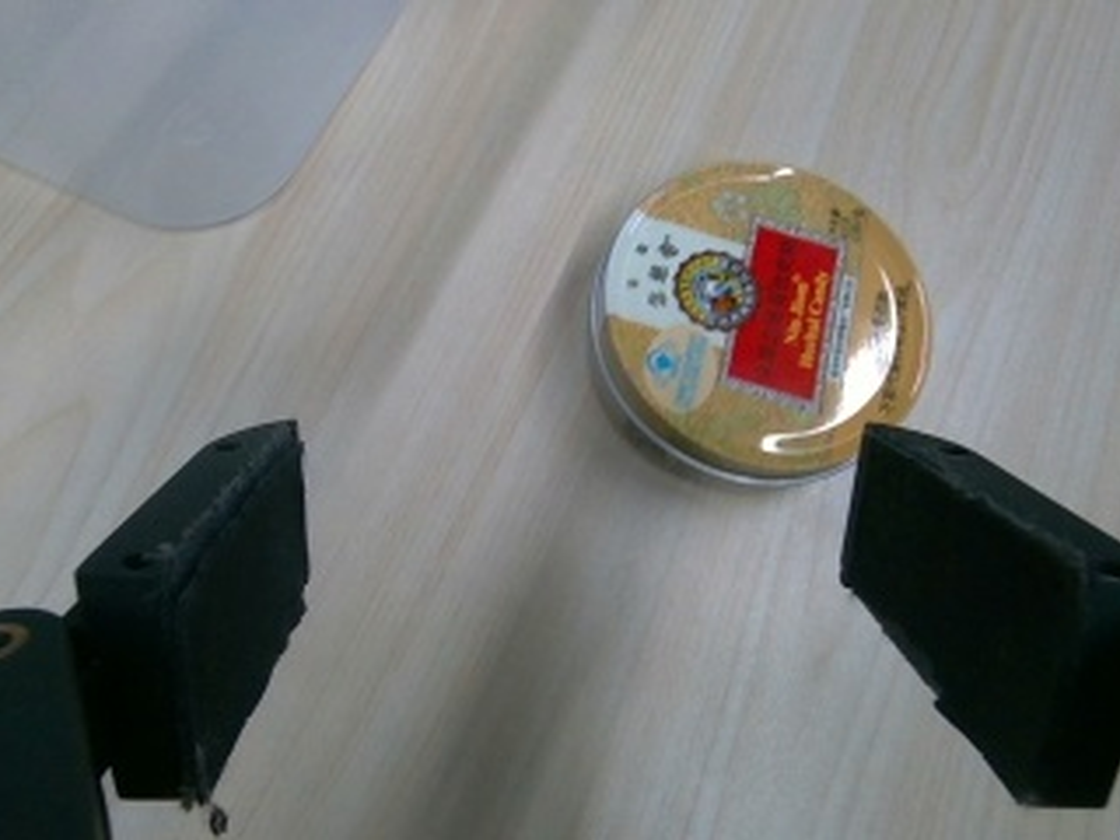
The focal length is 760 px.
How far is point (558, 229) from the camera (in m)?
0.185
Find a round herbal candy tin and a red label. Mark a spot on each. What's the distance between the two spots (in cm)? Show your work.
Round herbal candy tin: at (761, 309), depth ≈ 15.6 cm
Red label: at (775, 358), depth ≈ 15.4 cm
Offset across the image ≈ 1.0 cm
Depth offset = 15.6 - 15.4 = 0.2 cm
Straight-line distance = √(offset across the image² + depth offset²) = √(1.0² + 0.2²) = 1.0 cm
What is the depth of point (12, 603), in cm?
15.3
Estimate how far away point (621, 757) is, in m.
0.153
